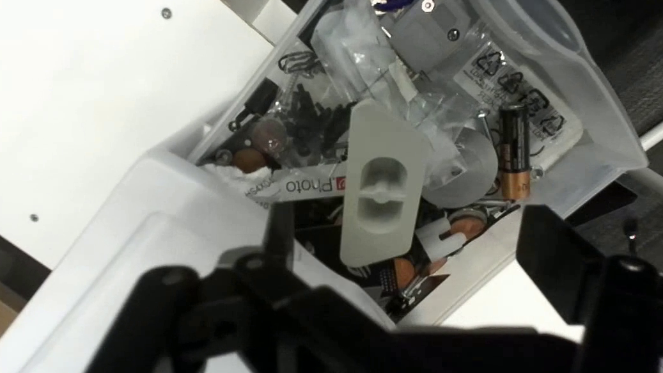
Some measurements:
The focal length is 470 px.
measured depth of the drawer near (540, 12)	0.192 metres
the point at (559, 196) observed depth	0.234 metres
the point at (28, 109) vs the point at (324, 5) nearer	the point at (324, 5)
nearer the camera, the point at (426, 219) or the point at (658, 275)	the point at (658, 275)
depth reading for the point at (381, 37)	0.218 metres
